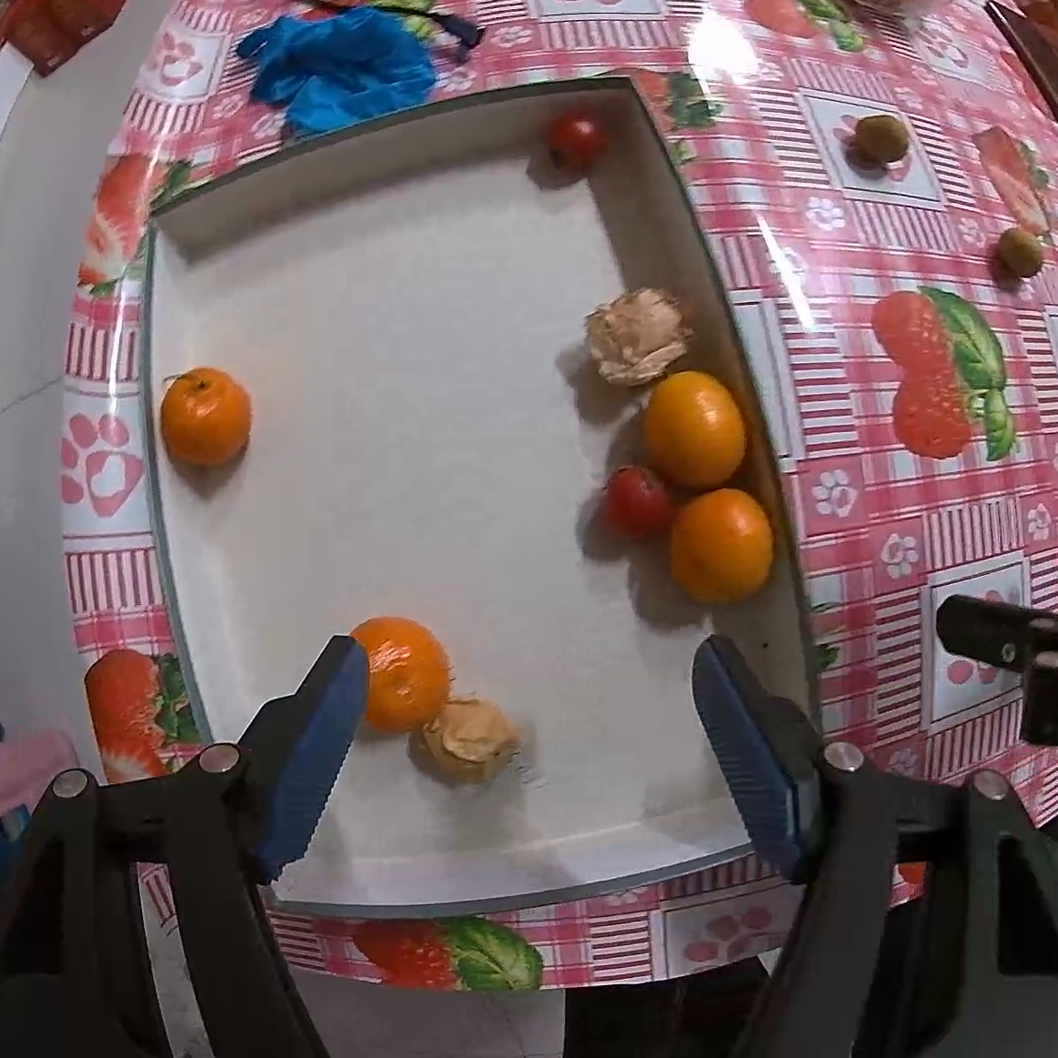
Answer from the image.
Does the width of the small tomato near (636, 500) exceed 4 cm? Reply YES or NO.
NO
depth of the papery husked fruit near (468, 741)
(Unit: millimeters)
Somewhere near 168 mm.
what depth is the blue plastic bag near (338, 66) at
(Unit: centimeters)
Roughly 20.2 cm from the viewpoint.
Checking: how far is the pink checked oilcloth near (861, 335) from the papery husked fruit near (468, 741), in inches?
roughly 8.5 in
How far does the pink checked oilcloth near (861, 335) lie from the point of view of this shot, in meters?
That's 0.197 m.
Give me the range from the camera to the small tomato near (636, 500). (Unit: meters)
Estimated at 0.175 m.
